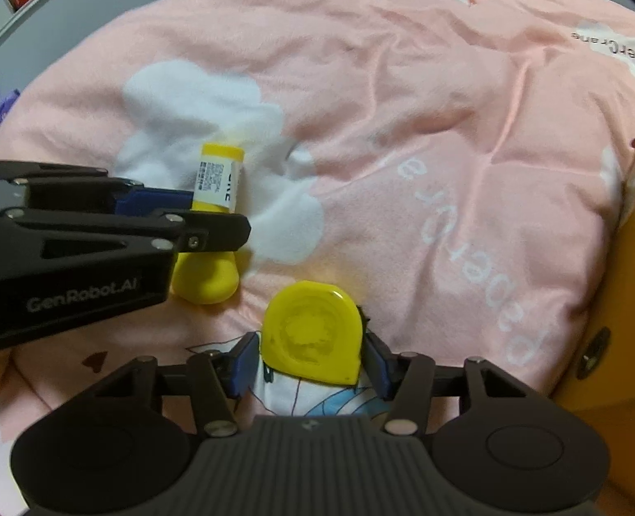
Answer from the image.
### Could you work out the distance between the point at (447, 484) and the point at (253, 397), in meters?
0.130 meters

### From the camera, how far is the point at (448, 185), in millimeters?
159 millimeters

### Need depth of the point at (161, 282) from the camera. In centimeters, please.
8.5 centimeters

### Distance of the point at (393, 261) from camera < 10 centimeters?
no

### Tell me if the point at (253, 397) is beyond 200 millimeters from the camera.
no

